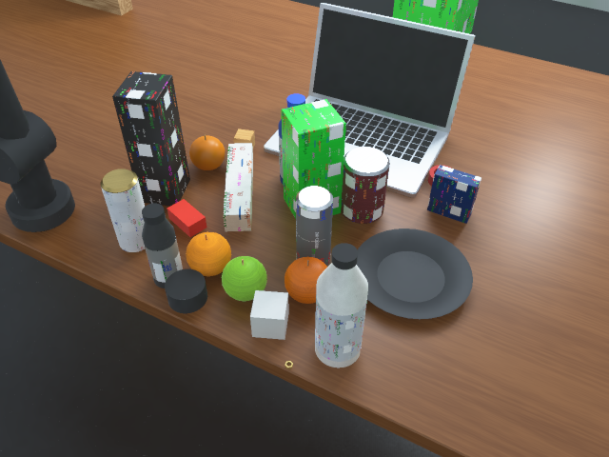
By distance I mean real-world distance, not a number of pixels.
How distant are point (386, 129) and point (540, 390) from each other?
0.580 m

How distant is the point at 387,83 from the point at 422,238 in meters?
0.373

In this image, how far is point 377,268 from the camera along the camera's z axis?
35.69 inches

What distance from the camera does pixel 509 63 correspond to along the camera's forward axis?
4.480ft

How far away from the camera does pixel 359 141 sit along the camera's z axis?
112.5 centimetres

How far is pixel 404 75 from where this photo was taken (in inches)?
44.72

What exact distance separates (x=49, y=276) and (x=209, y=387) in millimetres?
765

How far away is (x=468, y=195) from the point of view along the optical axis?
37.15 inches

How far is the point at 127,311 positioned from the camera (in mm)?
1985

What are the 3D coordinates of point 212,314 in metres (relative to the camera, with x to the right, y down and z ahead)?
(-0.133, 0.124, 0.848)

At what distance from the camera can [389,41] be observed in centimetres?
112.1

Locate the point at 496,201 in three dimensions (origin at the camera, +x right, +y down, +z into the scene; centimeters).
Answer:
(33.4, -4.7, 102.4)

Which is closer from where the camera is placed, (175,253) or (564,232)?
(175,253)

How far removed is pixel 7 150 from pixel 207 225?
31.7 centimetres

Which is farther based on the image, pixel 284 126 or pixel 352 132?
pixel 352 132

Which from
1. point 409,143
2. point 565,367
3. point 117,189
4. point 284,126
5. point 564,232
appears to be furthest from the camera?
point 409,143

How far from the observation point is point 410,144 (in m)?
1.119
